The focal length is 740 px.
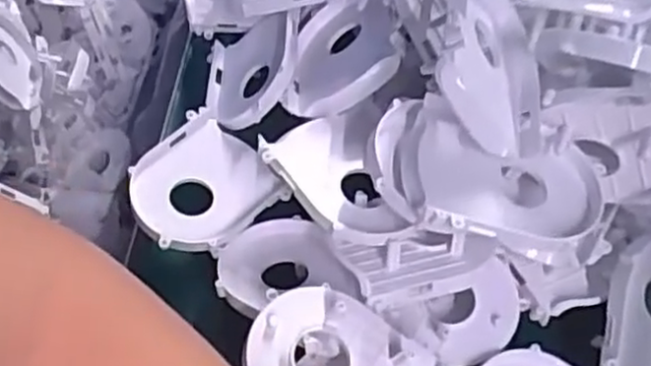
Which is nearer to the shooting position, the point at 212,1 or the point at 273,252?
the point at 273,252

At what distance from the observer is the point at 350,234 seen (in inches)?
13.71

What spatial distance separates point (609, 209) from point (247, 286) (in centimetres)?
17.6

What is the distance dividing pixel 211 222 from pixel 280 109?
0.237ft

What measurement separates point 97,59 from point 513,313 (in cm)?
45.1

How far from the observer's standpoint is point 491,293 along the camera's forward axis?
36.8cm

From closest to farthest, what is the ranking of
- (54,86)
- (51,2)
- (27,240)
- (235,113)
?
1. (27,240)
2. (235,113)
3. (54,86)
4. (51,2)

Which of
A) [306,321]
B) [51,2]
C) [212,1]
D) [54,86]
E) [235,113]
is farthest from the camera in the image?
[51,2]

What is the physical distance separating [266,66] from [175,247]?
0.413ft

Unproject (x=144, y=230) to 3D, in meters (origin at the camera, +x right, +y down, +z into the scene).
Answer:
(-0.093, 0.024, 0.368)

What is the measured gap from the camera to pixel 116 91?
704 millimetres

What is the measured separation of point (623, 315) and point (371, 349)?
4.98 inches

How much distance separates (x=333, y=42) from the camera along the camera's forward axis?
420mm

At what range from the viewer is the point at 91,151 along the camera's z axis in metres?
0.589

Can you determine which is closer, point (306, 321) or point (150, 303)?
point (150, 303)

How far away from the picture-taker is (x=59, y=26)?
0.708 meters

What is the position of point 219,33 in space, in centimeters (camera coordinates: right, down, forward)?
(-6.9, -9.6, 46.7)

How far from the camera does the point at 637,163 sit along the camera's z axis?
13.71 inches

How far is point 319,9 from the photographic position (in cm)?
42.1

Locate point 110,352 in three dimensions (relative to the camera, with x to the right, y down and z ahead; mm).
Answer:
(-75, 59, 249)

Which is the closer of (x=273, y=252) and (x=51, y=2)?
(x=273, y=252)

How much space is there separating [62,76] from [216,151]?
237mm

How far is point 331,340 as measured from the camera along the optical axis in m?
0.329
